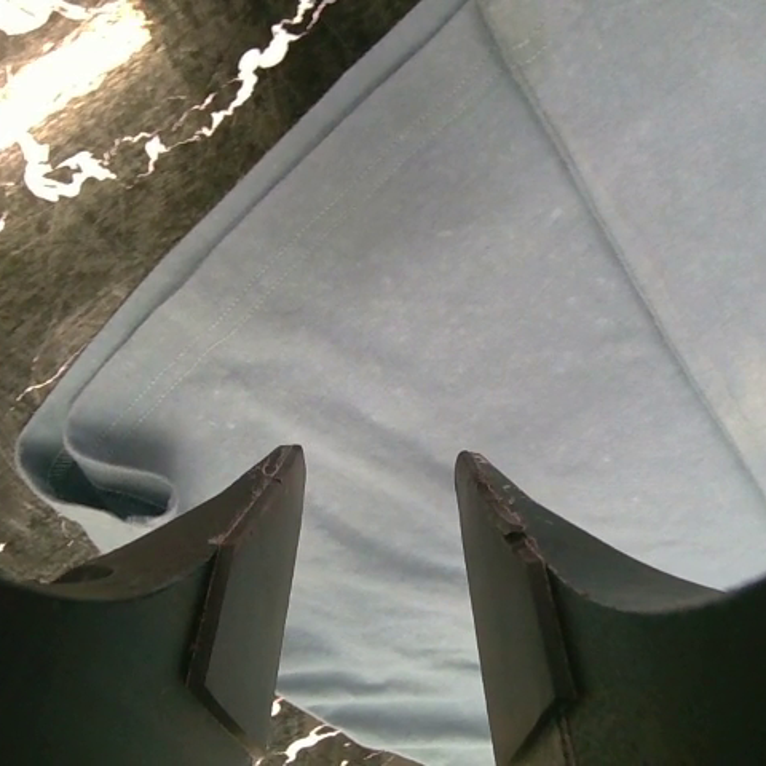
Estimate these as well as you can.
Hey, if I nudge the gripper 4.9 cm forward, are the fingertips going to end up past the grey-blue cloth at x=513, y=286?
no
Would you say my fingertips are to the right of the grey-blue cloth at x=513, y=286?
no
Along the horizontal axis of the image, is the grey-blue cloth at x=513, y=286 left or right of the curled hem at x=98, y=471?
right
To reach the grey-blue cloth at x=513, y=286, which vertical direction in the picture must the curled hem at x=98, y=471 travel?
up
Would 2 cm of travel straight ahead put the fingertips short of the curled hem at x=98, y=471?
yes
